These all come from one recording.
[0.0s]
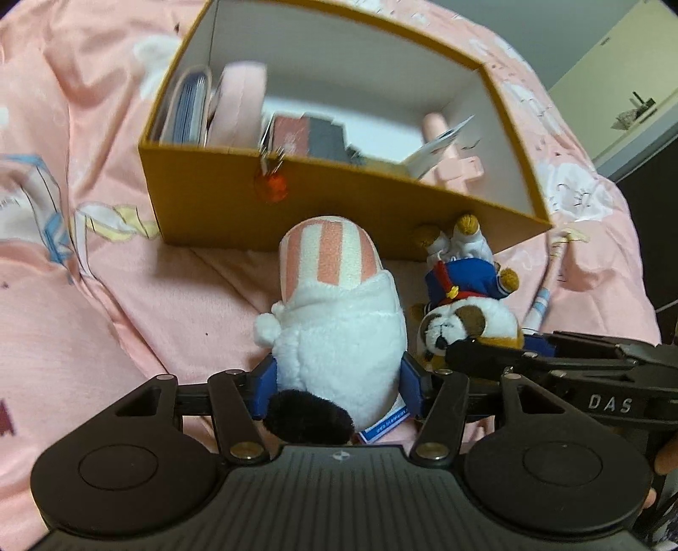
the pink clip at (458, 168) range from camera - 28.4 centimeters
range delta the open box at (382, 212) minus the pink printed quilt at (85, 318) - 5.9 centimeters
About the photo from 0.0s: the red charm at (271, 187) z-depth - 13.7 centimeters
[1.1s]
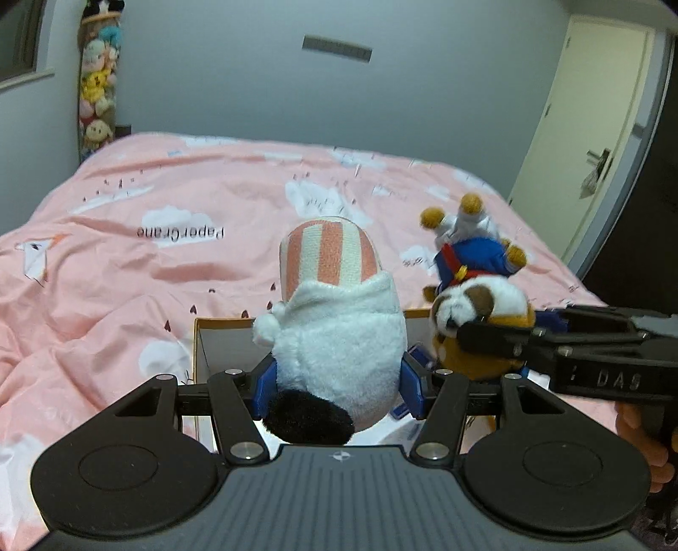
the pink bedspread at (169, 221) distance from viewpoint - 48.9 centimeters
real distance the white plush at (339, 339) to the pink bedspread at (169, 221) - 49.2 centimeters
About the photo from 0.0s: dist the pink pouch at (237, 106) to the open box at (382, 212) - 10.4 centimeters
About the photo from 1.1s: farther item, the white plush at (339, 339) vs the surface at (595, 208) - the surface at (595, 208)
